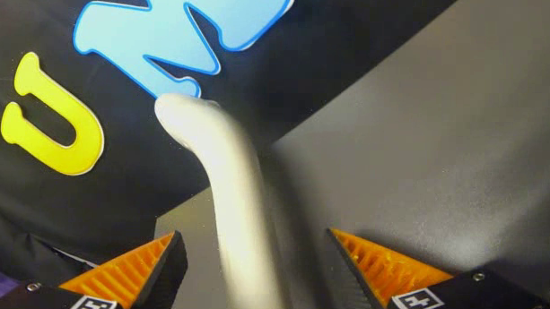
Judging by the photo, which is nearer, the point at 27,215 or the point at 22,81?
the point at 22,81

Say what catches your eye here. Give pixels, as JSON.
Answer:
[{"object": "steamer handle", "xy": [240, 226]}]

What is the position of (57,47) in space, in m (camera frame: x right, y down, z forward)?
(-0.418, -0.222, 0.415)

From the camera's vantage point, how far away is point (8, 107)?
19.49 inches

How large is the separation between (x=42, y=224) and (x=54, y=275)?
23.3 centimetres

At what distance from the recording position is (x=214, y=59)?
457 mm

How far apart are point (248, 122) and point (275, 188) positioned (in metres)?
0.298

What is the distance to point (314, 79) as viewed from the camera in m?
0.490

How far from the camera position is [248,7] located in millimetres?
398

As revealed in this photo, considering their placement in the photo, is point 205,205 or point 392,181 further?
point 205,205

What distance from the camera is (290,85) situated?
49.6 cm

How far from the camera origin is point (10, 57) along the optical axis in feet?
1.352

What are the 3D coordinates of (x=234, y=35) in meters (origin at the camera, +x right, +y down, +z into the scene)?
(-0.063, -0.217, 0.429)

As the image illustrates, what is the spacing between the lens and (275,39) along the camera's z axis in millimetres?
438

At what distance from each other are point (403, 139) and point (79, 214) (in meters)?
0.894

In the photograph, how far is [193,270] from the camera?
11.27 inches

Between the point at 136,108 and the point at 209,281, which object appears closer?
the point at 209,281

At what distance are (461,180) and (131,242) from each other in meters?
0.926
